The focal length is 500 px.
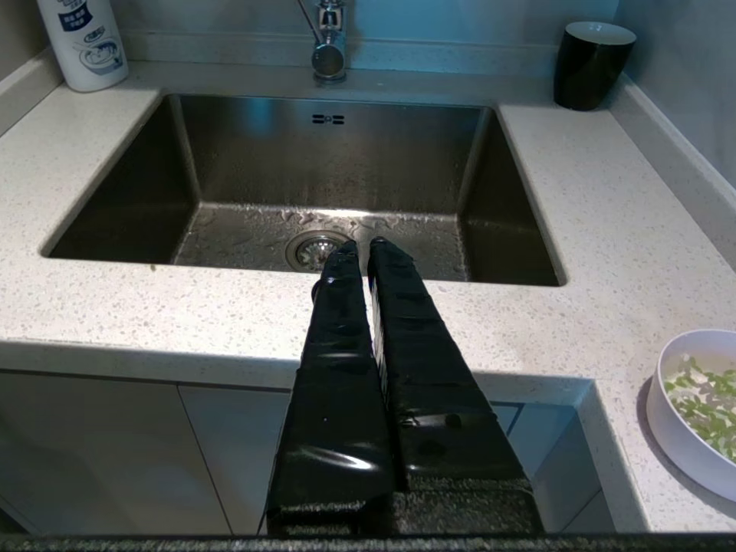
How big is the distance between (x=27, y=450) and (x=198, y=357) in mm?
316

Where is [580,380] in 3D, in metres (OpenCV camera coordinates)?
(0.159, 0.079, 0.382)

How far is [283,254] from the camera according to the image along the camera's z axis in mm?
775

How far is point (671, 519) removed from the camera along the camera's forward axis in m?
0.30

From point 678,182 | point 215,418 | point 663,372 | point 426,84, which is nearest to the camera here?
point 663,372

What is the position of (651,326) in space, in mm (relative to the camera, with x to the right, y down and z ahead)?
(233, 42, 422)

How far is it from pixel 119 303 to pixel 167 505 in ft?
1.11

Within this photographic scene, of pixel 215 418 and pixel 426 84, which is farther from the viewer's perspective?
pixel 426 84

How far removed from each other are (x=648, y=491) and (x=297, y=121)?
25.07 inches

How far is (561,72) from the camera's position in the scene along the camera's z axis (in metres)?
0.70

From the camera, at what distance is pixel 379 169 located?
0.80m

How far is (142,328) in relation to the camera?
0.37 meters

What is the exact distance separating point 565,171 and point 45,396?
59.2 cm

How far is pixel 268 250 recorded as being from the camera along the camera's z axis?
77.8cm

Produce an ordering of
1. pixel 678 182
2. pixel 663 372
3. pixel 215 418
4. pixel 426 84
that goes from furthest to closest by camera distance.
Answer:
pixel 426 84
pixel 678 182
pixel 215 418
pixel 663 372

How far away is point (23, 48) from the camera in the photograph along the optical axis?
2.062 ft

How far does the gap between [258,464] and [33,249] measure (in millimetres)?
307

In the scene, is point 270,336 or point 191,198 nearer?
point 270,336

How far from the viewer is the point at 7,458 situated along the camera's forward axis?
52.9 cm

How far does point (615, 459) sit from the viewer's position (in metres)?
0.34

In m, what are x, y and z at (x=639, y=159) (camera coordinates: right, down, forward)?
(0.326, -0.141, 0.617)

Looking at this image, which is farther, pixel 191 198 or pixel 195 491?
pixel 191 198

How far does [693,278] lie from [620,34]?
0.38 metres
